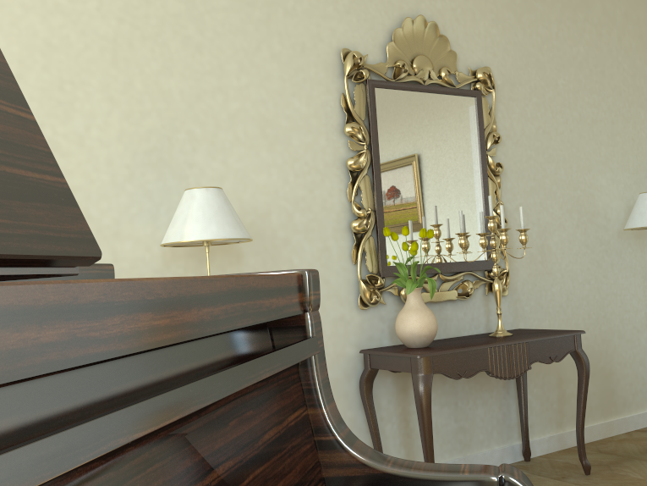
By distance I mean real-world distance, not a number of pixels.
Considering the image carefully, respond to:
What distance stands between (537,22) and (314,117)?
1.86m

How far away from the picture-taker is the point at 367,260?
3885 millimetres

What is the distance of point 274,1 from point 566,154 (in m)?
2.19

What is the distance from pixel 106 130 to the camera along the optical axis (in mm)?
3265

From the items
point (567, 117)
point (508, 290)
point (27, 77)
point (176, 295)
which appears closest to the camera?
point (176, 295)

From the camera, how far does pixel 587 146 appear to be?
493 cm

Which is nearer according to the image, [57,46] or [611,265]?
[57,46]

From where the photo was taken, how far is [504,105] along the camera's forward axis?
14.9ft

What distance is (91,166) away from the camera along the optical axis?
3.22 meters

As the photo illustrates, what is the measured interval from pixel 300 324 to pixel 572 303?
4185mm

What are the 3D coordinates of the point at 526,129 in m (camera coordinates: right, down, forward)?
(1.26, -0.70, 4.64)

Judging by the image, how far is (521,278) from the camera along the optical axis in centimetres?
452

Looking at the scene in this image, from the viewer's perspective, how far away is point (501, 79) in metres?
4.56

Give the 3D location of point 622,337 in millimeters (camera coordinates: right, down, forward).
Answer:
(2002, 631, 4973)

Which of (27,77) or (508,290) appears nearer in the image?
(27,77)

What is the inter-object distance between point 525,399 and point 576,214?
1.29m

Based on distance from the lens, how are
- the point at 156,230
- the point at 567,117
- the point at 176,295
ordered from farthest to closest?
the point at 567,117, the point at 156,230, the point at 176,295

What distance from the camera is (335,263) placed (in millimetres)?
3826

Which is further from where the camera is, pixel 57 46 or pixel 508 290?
pixel 508 290

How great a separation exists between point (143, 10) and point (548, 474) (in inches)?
124

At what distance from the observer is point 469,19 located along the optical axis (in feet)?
14.6

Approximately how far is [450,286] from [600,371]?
1404mm

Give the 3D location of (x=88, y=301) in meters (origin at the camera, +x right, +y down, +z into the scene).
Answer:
(-0.13, 0.03, 0.43)
